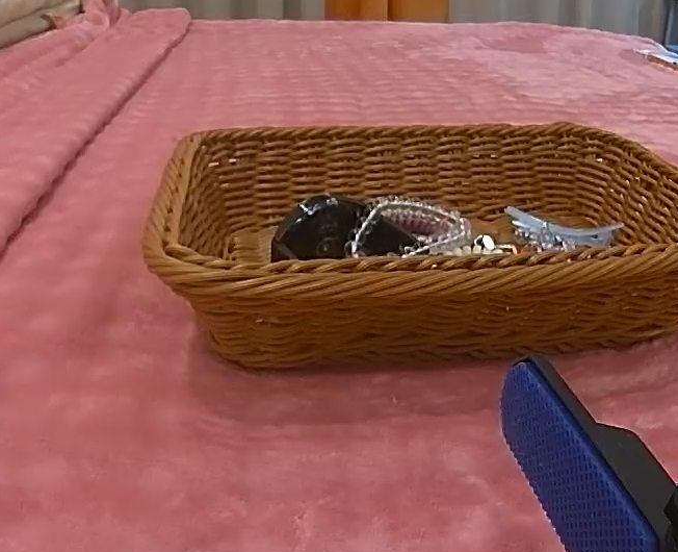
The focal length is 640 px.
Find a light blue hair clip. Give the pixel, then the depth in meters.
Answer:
(552,233), 0.355 meters

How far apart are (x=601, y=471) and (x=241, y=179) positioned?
1.076 ft

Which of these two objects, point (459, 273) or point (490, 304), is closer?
point (459, 273)

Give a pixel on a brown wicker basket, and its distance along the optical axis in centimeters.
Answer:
[457, 321], 26.2 centimeters

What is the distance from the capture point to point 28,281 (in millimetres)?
317

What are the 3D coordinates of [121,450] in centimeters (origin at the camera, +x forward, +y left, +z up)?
(22.0, 7.8, -6.6)

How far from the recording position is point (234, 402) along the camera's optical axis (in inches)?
9.92

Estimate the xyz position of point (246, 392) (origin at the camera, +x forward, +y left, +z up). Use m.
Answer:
(0.258, 0.037, -0.048)

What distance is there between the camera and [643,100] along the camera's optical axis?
75.7cm

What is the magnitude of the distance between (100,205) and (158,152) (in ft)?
0.395

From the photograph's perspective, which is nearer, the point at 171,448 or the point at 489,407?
the point at 171,448

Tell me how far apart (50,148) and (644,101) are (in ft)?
2.337

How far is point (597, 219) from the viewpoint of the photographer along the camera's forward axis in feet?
1.301

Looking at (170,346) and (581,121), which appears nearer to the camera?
(170,346)

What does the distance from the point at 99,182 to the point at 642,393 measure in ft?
1.271

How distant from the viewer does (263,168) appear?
0.385 metres

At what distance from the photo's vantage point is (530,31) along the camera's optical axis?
1.331 metres

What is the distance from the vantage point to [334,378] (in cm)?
26.9

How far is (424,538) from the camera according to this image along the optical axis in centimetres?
19.7
